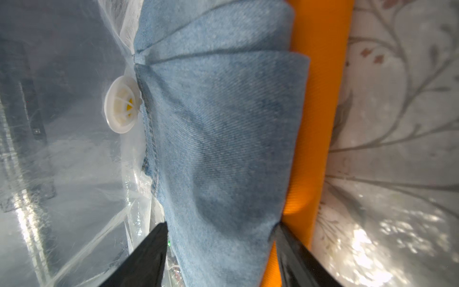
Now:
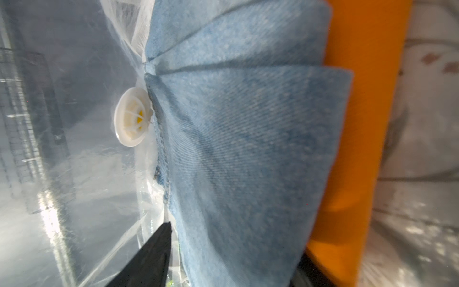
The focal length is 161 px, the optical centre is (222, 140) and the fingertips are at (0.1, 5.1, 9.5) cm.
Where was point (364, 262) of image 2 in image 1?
[323, 221]
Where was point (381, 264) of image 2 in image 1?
[336, 221]
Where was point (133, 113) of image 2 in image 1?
[123, 100]
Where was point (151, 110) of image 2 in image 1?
[140, 99]
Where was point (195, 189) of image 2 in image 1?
[185, 167]
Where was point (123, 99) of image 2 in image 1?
[114, 86]
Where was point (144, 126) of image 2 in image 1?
[134, 114]
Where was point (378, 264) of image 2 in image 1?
[334, 222]
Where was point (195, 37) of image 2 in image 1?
[187, 28]
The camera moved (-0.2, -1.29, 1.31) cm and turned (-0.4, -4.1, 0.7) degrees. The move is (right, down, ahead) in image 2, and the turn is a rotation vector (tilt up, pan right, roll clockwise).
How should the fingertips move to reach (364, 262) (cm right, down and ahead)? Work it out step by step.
Same point in image 1: (323, 221)
Lens distortion: small
With the camera's turn undone = (323, 221) rotated by (0.4, 4.1, -0.7) degrees = (340, 222)
Parallax in y = 222 - 262 = -40 px
Pixels from centre = 222 - 140 = 82 px
Depth = (focal length * move down - pixels from centre * move ahead) / parallax = (161 * (-1.29) - 82 * 1.31) / (-40) = (-207.69 - 107.42) / (-40) = -315.11 / (-40) = 7.9 cm
Right of the camera: about 7.0 cm
Down from the camera: about 5.6 cm
Offset = (right, down, depth) - fingertips = (7.0, 5.6, 7.9) - (0.1, 5.1, 9.5) = (6.9, 0.5, -1.6) cm
Between the fingers? no
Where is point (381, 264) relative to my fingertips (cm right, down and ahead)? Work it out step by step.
Same point in image 1: (336, 221)
Lens distortion: small
With the camera's turn undone = (336, 221) rotated by (0.4, 4.1, -0.7) degrees = (355, 223)
Parallax in y = 223 - 264 = -41 px
Pixels from centre = 223 - 140 = 83 px
Depth = (focal length * move down - pixels from centre * move ahead) / parallax = (161 * (-1.29) - 83 * 1.31) / (-41) = (-207.69 - 108.73) / (-41) = -316.42 / (-41) = 7.7 cm
Right of the camera: about 7.7 cm
Down from the camera: about 5.6 cm
Offset = (right, down, depth) - fingertips = (7.7, 5.6, 7.7) - (0.1, 5.1, 9.5) = (7.6, 0.5, -1.8) cm
Between the fingers? no
